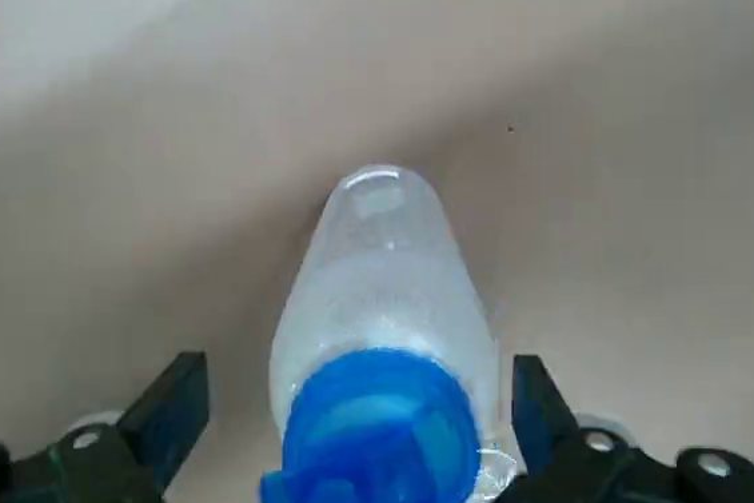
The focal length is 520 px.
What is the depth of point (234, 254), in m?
0.398
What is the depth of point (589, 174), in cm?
38.4
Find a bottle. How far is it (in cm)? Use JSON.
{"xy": [383, 360], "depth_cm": 15.5}
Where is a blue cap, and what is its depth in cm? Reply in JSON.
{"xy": [381, 434], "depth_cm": 14.0}
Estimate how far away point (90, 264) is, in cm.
39.9
